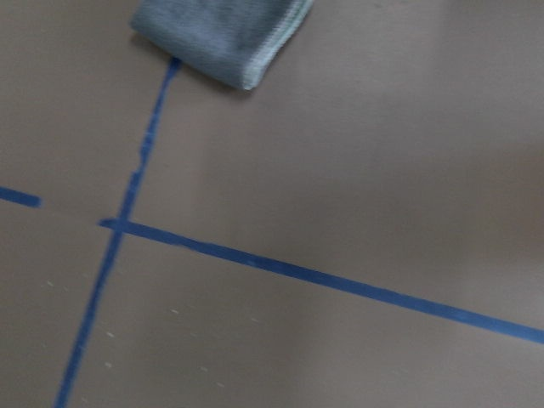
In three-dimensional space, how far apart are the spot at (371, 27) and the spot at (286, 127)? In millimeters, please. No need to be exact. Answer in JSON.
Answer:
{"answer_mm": 114}
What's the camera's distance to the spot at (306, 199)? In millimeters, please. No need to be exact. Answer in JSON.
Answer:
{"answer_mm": 316}
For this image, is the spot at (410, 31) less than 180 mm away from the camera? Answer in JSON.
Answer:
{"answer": false}
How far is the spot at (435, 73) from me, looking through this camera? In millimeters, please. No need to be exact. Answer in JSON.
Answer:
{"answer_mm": 324}
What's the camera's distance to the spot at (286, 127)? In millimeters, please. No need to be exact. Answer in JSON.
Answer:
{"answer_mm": 324}
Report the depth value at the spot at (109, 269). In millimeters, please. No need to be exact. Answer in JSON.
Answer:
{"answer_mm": 318}
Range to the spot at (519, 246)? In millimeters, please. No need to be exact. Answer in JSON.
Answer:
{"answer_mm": 302}
